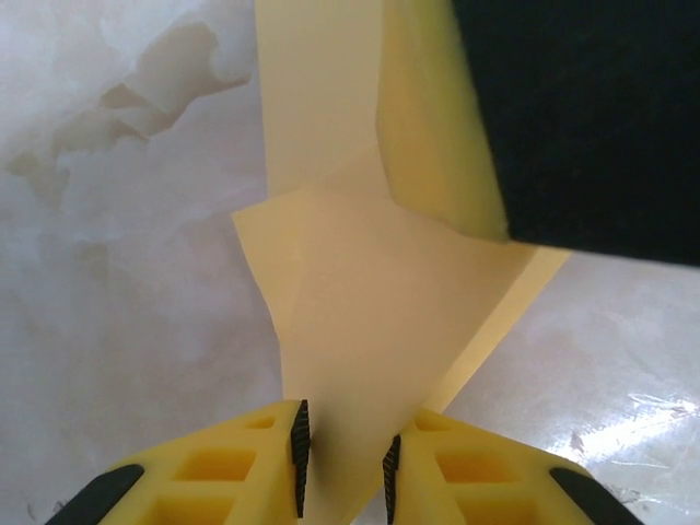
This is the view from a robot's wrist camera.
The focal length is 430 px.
- From this vantage point, how far off is the paper at <362, 306>?
- 4.1 in
- Under 3 in from the camera, the point at <633, 377>? Write 1 for yes and 0 for no.
- 0
- Guess how far the point at <219, 381> is from the lens.
- 4.8 in
- Give the depth of the point at <236, 430> relative to the camera.
- 3.0 in
